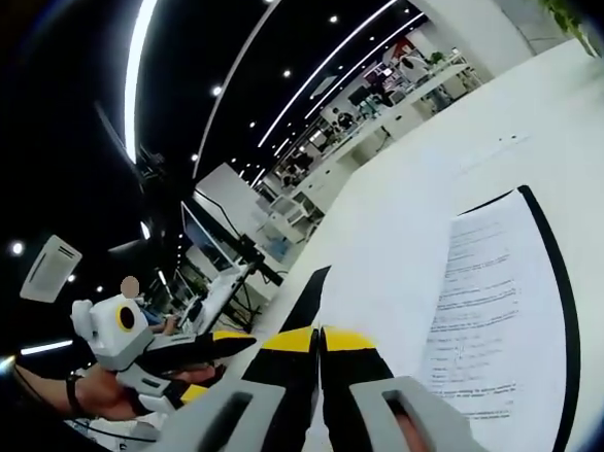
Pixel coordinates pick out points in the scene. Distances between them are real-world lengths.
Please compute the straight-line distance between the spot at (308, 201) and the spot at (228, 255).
Around 291.0cm.

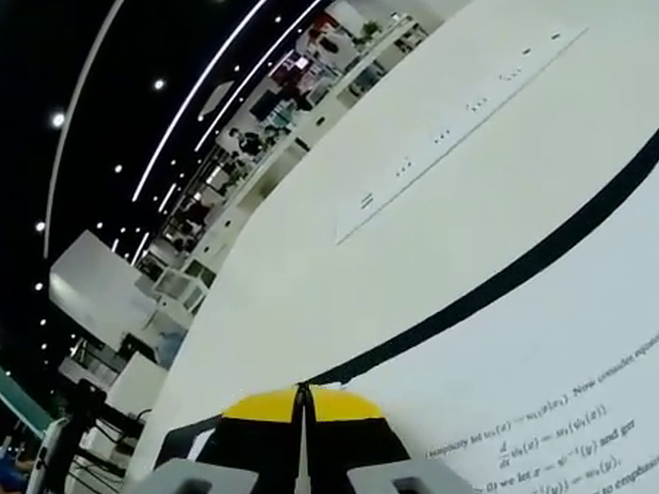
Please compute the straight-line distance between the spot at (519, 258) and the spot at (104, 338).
Around 495.3cm.

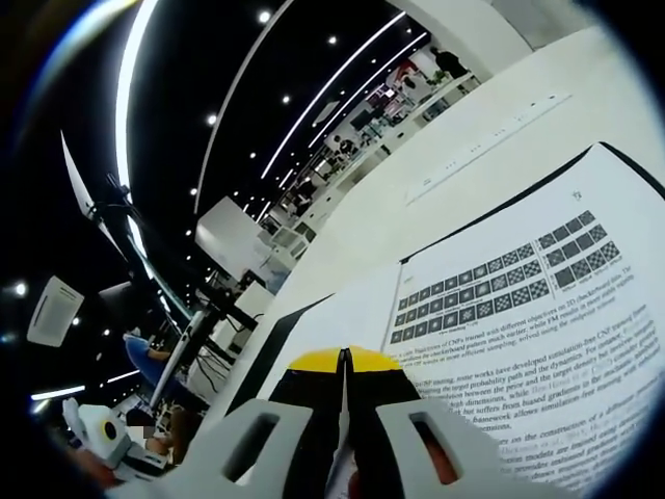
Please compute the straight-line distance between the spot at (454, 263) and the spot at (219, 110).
Around 336.5cm.

